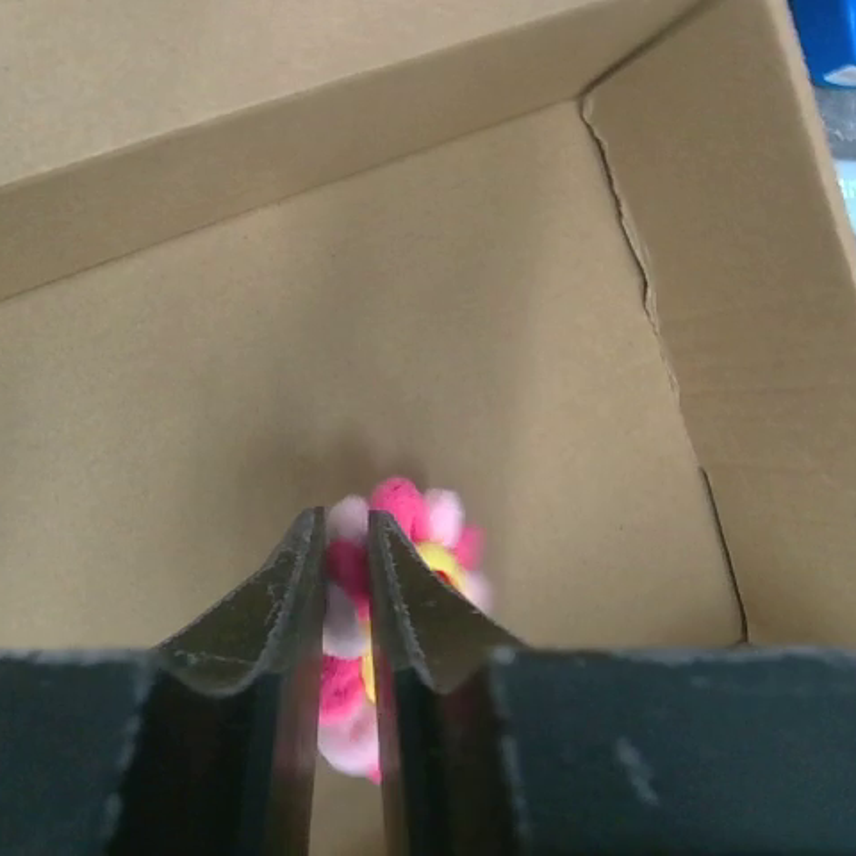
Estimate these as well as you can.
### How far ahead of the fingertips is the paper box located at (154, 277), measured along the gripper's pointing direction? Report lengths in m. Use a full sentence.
Along where the gripper points, the separation between its tips and the paper box located at (154, 277) is 0.058m.

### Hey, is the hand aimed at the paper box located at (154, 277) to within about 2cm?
No.

